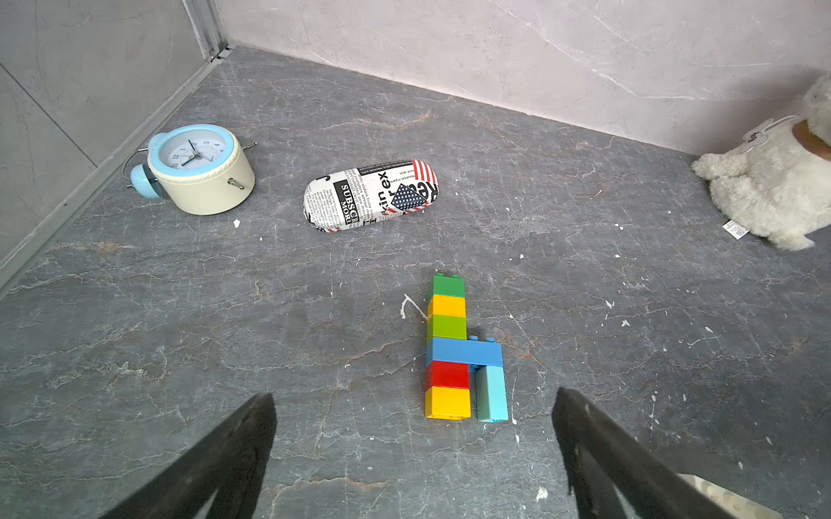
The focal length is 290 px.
Prompt: On the horizontal interval spanning the centers of the yellow brick at x=446, y=401 and the alarm clock at x=197, y=164, which end, left or right, is the alarm clock at x=197, y=164 at?
Response: left

Prompt: With y measured downward from the top of the image, whose center has the lower y number, the yellow brick at x=446, y=401 or the alarm clock at x=197, y=164?
Response: the alarm clock

Prompt: If only a small patch of counter is free, is the alarm clock at x=197, y=164 the better one to put there rather than the yellow brick at x=446, y=401?
Response: no

Prompt: In photo terms, if a rope tied to the alarm clock at x=197, y=164 is pulled leftwards, does the alarm clock at x=197, y=164 move away from the centre or toward the centre?
Response: away from the centre

